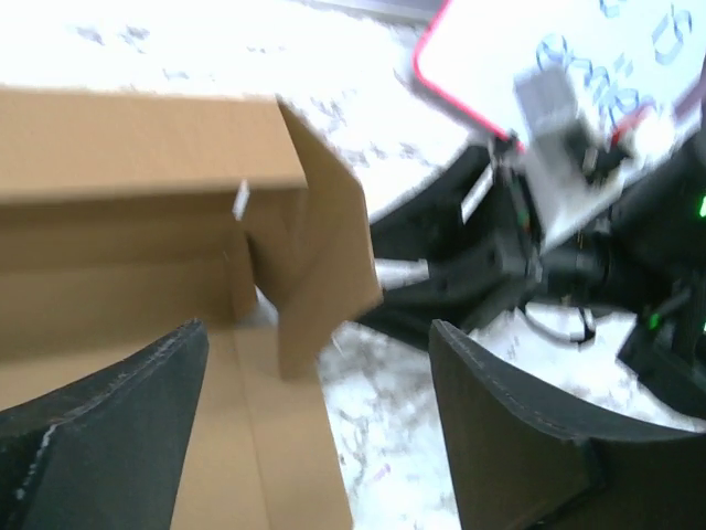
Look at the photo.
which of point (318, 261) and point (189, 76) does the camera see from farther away point (189, 76)
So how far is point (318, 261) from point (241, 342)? 12.6 centimeters
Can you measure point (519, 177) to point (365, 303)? 10.6 centimeters
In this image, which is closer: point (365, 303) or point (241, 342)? point (365, 303)
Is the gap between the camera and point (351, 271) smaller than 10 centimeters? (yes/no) no
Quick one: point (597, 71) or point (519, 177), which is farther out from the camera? point (597, 71)
